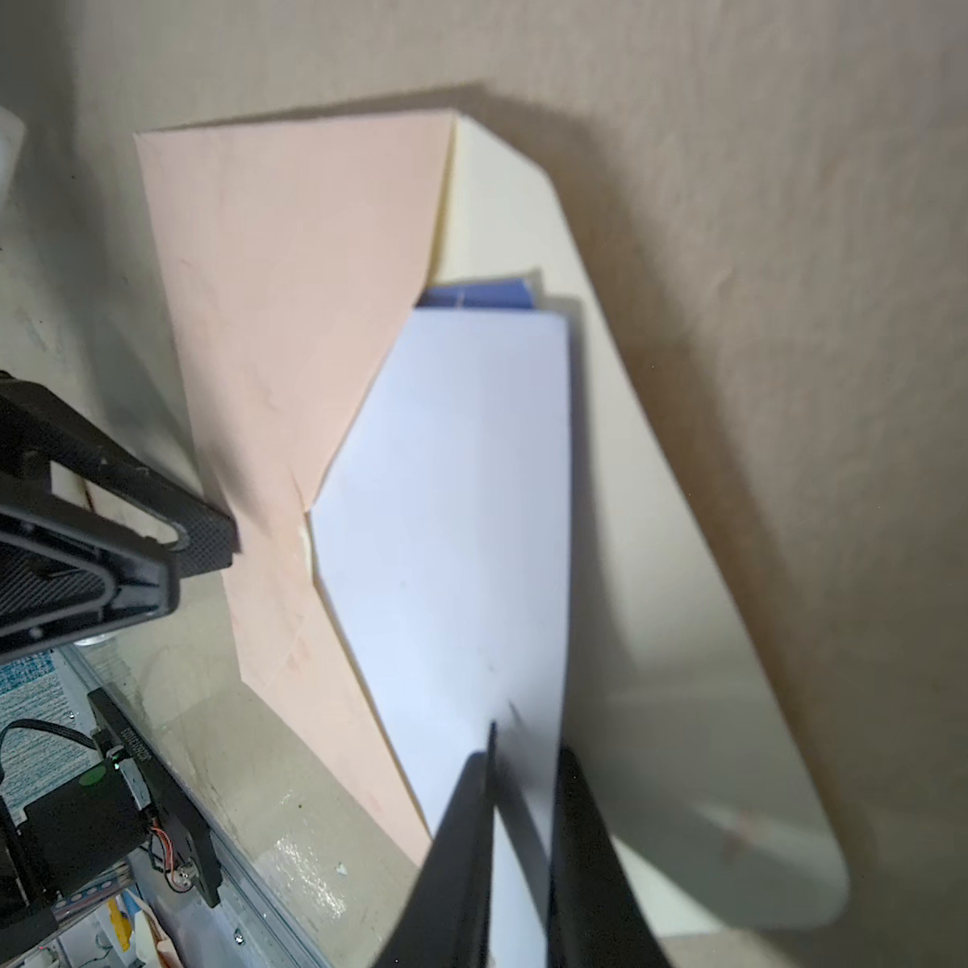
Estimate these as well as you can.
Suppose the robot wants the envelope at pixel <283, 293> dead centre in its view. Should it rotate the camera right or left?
Left

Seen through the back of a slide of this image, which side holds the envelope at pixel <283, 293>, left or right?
Right

